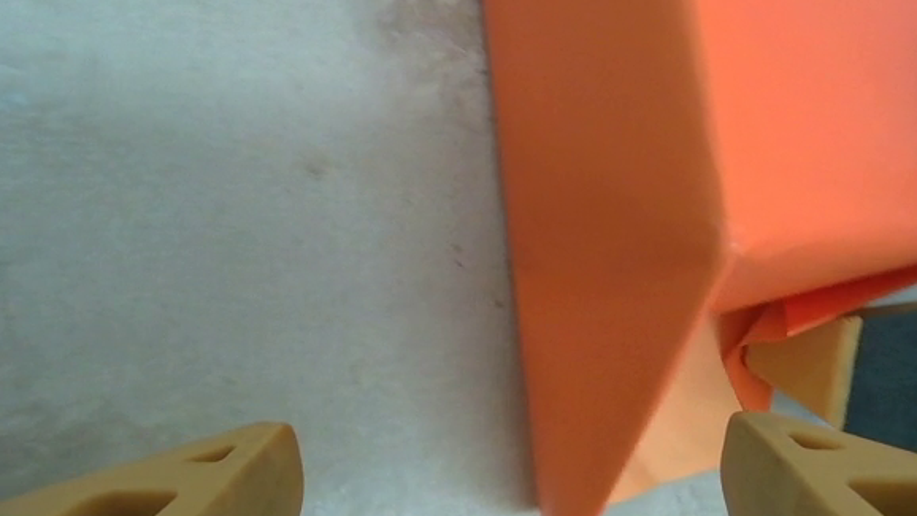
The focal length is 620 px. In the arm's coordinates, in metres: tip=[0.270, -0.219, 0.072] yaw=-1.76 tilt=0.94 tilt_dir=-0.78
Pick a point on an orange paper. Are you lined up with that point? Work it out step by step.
Orange paper: at (746, 151)
Spot straight below the gripper: (353, 427)
Gap right in the picture ≈ 0.044 m
Gap up in the picture ≈ 0.053 m
Picture right, in the arm's axes = (cos(yaw), sin(yaw)) = (cos(-1.76), sin(-1.76)) = (-0.188, -0.982)
Picture up, in the arm's axes = (-sin(yaw), cos(yaw)) = (0.982, -0.188)
Move = gap right × picture right + gap up × picture up = 0.044 × (-0.188, -0.982) + 0.053 × (0.982, -0.188) = (0.044, -0.053) m
Goal = tip + move = (0.270, -0.219) + (0.044, -0.053) = (0.314, -0.272) m
Length of the move = √(0.044² + (-0.053)²) = 0.069 m
Lined up (within 0.02 m)? 0.069 ≥ 0.02, so no
